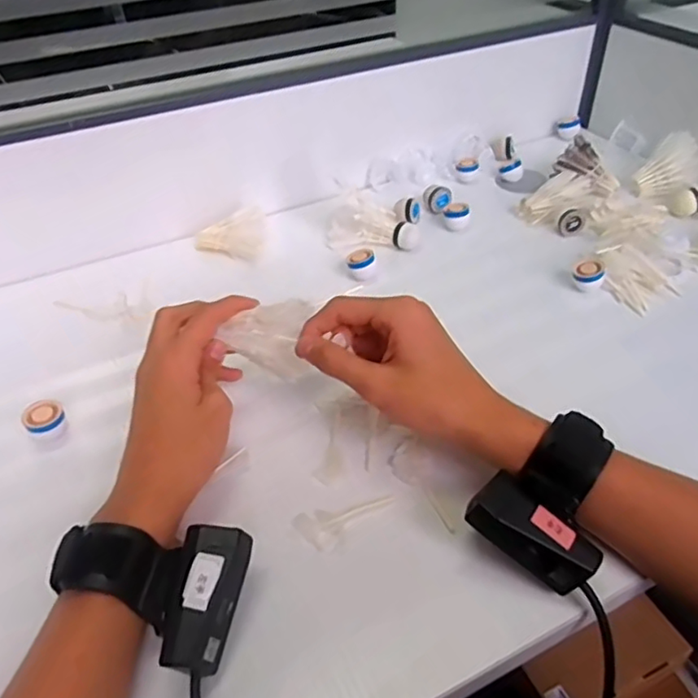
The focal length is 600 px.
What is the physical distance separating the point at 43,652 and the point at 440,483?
0.772ft

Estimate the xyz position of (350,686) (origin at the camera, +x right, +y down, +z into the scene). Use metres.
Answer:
(0.001, 0.174, 0.308)

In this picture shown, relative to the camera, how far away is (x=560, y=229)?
1.974ft

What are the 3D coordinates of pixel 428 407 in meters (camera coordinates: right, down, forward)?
(0.047, 0.034, 0.353)

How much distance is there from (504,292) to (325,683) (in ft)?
1.304

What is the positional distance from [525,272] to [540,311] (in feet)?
0.131

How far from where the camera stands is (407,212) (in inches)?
24.52

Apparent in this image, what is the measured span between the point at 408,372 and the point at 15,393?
12.90 inches

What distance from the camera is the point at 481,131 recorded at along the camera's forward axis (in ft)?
2.637

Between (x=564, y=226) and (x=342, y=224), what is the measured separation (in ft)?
0.730

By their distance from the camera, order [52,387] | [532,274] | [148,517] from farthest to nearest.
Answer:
[532,274]
[52,387]
[148,517]

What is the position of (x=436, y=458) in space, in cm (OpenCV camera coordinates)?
(5.9, 7.4, 40.2)

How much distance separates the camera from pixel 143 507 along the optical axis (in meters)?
0.333

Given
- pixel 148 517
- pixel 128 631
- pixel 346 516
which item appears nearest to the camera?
pixel 128 631

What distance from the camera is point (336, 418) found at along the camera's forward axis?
0.435 m

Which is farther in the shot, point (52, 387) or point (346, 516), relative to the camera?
point (52, 387)

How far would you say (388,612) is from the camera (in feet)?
1.097

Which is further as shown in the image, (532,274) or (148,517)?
(532,274)

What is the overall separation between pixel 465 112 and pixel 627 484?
60.6 centimetres

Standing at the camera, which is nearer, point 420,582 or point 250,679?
point 250,679

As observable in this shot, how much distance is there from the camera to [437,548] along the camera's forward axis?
35.7 cm

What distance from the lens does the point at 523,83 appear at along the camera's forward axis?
0.752 metres

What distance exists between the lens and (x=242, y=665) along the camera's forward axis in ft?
1.028
